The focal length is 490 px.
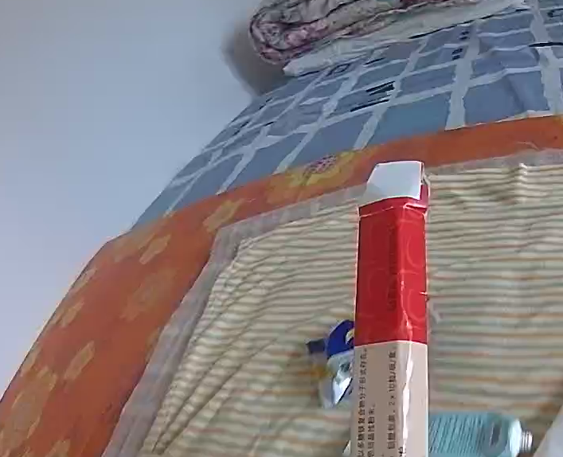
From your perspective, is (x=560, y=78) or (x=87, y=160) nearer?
(x=560, y=78)

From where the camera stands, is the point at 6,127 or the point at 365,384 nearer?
the point at 365,384

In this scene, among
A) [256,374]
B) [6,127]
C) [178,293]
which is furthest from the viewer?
[6,127]

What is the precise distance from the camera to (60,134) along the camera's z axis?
3.352 feet

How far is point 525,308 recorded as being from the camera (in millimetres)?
293

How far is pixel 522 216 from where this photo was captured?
366 mm

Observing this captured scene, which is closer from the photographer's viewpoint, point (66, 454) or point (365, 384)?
point (365, 384)

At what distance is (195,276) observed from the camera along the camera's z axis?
0.62 metres

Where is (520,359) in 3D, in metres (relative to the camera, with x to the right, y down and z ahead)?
(0.144, 0.075, 0.263)

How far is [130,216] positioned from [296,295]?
80.2 cm

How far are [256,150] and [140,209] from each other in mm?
341

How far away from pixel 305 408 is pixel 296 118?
2.594 feet

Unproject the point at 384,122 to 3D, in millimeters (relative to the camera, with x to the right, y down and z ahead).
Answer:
(159, -178, 781)

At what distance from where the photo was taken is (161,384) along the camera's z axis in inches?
17.73

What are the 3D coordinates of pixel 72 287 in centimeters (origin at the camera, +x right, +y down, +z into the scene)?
(-44.2, 9.7, 96.1)

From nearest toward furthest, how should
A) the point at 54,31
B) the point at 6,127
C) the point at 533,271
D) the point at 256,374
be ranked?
the point at 533,271 → the point at 256,374 → the point at 6,127 → the point at 54,31

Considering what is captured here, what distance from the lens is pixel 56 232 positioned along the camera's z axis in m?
0.98

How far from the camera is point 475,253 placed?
0.36m

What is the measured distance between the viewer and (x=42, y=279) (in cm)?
93.3

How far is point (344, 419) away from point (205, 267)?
1.094 feet

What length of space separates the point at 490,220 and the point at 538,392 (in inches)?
6.97

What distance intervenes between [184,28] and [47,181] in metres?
0.64

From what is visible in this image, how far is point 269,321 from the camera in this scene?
1.388 ft
